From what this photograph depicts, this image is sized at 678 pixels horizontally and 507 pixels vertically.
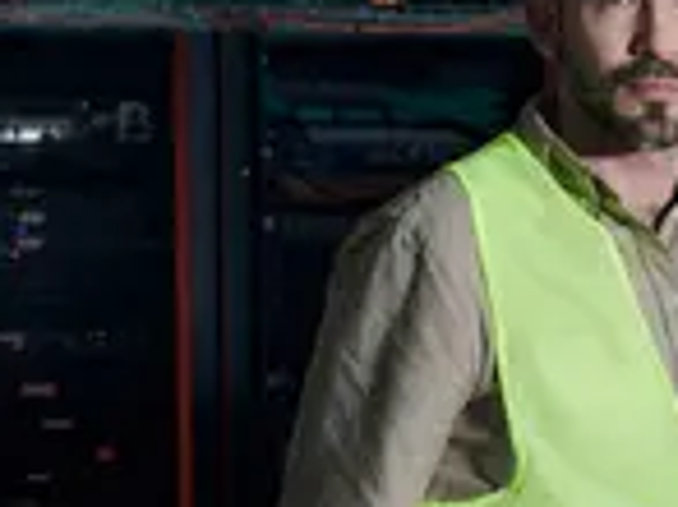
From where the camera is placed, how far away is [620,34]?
9.51 ft

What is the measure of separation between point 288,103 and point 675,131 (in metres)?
3.97

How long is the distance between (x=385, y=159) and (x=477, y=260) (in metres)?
3.97

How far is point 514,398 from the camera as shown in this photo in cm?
296

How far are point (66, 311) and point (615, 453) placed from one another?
3939 millimetres

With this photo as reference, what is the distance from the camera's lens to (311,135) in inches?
271

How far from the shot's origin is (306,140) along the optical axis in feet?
22.6

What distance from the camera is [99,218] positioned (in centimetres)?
687

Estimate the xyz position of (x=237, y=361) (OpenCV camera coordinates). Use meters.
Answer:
(-0.17, 0.19, 6.89)

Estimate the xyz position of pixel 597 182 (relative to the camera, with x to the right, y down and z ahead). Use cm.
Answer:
(19, -5, 302)

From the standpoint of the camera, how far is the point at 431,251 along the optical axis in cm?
293

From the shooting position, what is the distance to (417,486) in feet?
9.47

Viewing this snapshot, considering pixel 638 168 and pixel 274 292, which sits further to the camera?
pixel 274 292

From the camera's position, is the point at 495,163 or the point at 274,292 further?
the point at 274,292

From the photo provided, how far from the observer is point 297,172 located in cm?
689

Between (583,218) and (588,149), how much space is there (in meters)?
0.05

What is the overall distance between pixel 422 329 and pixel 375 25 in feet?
13.3

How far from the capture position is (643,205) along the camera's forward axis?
10.0ft

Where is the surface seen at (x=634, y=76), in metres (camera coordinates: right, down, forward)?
(0.21, -0.13, 2.89)

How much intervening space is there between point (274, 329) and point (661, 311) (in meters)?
3.88
